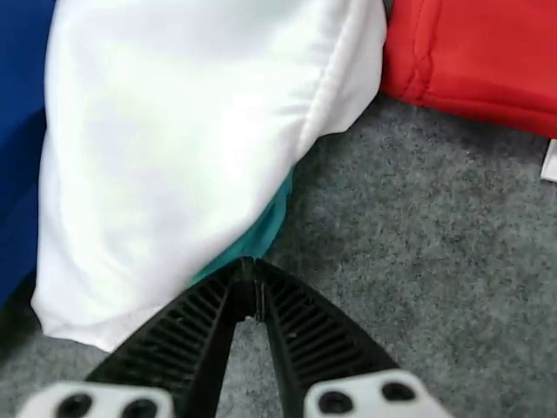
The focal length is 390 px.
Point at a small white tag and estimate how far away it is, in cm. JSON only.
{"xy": [550, 163], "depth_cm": 14.9}
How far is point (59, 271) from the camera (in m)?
0.117
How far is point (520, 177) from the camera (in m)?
0.151
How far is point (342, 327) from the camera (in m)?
0.094
